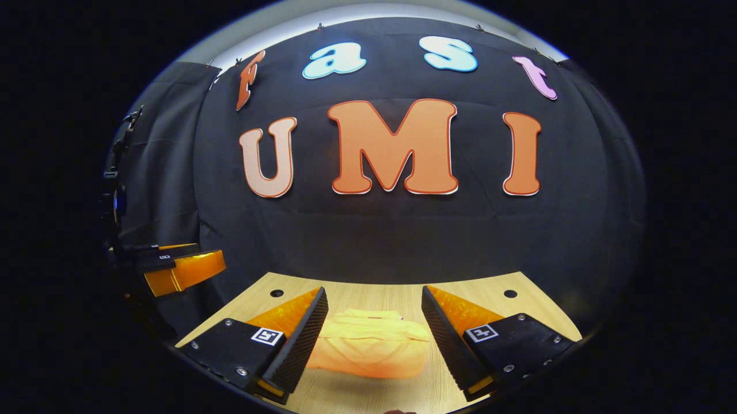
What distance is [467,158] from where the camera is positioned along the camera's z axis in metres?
0.465

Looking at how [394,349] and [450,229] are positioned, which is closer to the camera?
[394,349]

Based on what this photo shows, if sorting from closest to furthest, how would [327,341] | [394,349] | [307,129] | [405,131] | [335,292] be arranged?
[394,349], [327,341], [405,131], [307,129], [335,292]

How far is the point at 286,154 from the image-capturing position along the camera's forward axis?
1.906ft

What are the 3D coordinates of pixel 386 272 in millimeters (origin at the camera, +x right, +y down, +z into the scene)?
(62, 259, 653)

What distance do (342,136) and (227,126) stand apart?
2.163 feet

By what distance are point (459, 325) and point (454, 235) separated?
1.720 feet

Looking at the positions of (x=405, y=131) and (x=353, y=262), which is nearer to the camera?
(x=405, y=131)

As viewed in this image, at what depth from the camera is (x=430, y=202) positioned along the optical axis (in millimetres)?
534

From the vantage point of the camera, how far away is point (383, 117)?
476 millimetres

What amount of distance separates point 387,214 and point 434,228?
160 millimetres

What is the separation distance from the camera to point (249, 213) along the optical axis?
2.354ft

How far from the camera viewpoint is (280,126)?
547 millimetres

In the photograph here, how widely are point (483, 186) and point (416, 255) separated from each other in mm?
340

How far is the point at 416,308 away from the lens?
0.497m

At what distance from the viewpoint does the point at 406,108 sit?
0.454 meters

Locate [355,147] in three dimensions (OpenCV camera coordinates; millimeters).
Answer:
(-41, -217, 519)

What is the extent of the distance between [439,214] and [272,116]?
727mm

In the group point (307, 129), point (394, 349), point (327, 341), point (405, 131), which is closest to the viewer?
point (394, 349)

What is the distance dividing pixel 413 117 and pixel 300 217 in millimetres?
539

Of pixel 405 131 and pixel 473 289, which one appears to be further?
pixel 473 289

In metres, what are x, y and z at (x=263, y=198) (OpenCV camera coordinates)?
(-0.428, -0.060, 0.663)

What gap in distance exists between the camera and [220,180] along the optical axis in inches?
25.89
